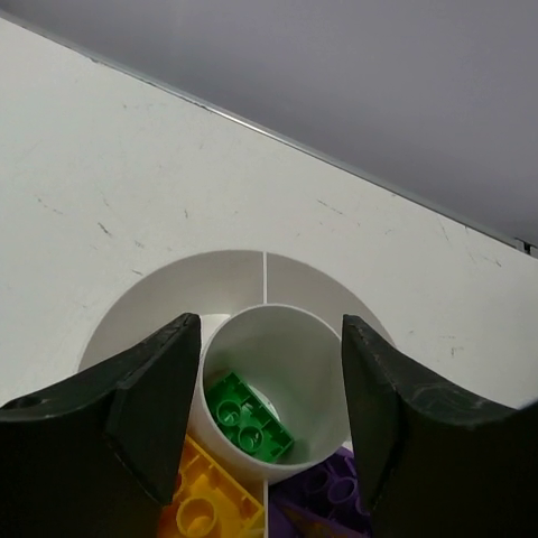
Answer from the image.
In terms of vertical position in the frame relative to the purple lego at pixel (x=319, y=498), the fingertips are further up.
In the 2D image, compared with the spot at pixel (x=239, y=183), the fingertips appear lower.
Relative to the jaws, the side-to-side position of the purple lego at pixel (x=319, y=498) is 2.0 centimeters to the right.
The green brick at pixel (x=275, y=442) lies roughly 6.3 centimeters from the fingertips.
